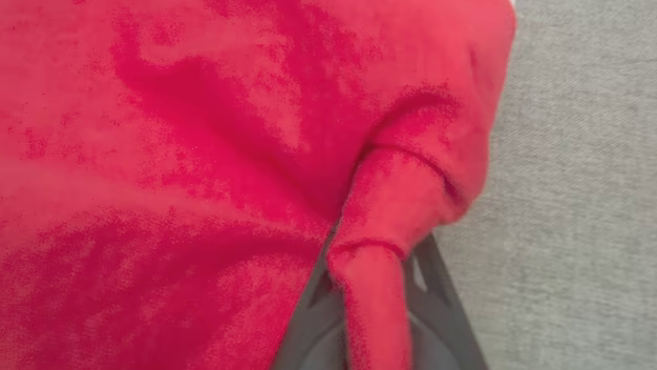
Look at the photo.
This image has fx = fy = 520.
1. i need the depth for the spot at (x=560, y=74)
15.7 cm
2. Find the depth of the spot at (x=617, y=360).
11.6 cm
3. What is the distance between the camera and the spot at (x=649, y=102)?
15.2 cm
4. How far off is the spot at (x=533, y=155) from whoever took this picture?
14.2 cm
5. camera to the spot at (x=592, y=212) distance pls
13.3 cm
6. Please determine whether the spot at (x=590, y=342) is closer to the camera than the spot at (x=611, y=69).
Yep
